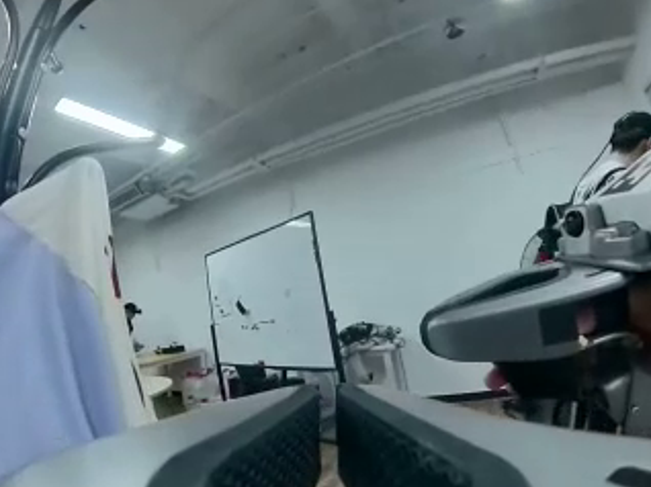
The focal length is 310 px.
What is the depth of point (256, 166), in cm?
326.6
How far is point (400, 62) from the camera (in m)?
2.956
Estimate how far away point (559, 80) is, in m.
2.416
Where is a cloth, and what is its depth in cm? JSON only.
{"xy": [62, 346], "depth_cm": 16.3}
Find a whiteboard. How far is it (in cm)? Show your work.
Position in the image: (267, 281)
Opposite edges: (257, 234), (278, 367)
Size in the image = √((278 - 257)² + (367 - 234)²) = 135 px
Real size ≈ 87.1 cm
Depth = focal length · real size / size in the image = 310 · 87.1 / 135 = 200.0 cm
